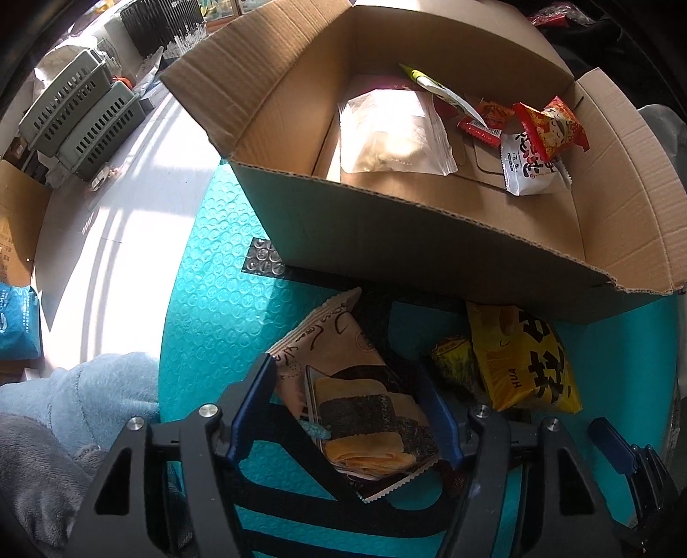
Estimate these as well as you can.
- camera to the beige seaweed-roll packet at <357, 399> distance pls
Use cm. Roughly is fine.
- 11 cm
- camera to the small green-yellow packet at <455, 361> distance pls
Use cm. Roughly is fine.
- 12 cm
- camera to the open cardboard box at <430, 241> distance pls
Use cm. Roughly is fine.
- 8 cm
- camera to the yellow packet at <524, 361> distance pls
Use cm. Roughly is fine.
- 10 cm
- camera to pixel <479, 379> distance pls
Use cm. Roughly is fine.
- 11 cm
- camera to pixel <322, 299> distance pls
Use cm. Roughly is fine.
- 15 cm
